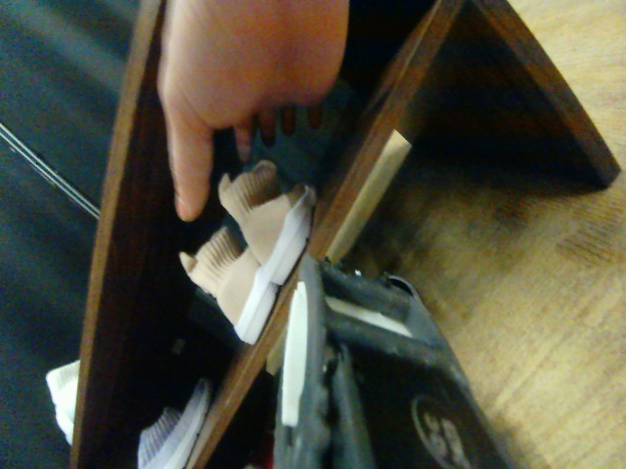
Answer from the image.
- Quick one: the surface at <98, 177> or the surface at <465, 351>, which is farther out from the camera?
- The surface at <98, 177> is deeper.
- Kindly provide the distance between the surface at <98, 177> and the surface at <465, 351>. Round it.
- Looks like 58 centimeters.
